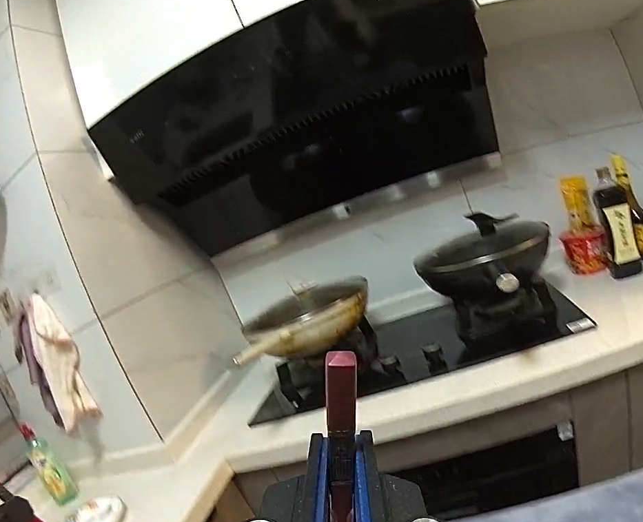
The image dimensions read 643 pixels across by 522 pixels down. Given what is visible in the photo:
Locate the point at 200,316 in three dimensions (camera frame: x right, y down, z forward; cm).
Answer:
(-34.1, 14.8, 116.6)

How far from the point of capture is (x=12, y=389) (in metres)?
0.92

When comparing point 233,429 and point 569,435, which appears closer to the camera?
point 569,435

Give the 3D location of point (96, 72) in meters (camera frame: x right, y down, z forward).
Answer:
(-0.552, -0.495, 0.887)

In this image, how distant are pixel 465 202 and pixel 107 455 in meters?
1.16

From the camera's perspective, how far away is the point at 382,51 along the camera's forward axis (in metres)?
0.80

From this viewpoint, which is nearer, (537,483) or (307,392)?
(537,483)

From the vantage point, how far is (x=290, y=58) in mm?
819

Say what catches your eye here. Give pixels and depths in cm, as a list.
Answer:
- dark maroon chopstick [340, 403]: 10.1 cm

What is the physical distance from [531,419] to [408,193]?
0.68 meters

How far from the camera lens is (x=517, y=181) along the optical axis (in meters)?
1.12

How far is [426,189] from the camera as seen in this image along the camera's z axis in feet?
3.88

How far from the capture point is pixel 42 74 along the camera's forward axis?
0.82 metres

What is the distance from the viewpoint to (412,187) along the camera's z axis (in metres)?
1.13

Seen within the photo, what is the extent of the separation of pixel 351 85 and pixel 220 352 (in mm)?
795

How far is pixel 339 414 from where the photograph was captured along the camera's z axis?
101mm

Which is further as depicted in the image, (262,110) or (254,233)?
(254,233)

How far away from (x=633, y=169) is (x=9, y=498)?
1.47m
